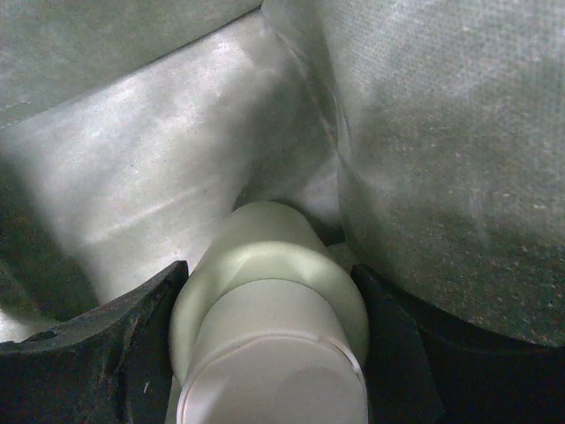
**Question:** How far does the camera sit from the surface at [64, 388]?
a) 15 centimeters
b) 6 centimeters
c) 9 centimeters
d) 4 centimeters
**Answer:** b

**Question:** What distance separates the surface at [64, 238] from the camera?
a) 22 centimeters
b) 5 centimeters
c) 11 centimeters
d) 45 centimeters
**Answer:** a

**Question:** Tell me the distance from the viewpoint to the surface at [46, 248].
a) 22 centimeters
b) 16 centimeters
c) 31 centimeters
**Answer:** a

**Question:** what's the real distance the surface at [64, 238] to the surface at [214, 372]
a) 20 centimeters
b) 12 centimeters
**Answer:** a

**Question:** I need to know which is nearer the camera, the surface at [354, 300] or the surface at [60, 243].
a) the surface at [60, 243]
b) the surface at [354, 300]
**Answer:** b

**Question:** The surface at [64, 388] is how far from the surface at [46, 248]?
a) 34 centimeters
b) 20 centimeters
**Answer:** b

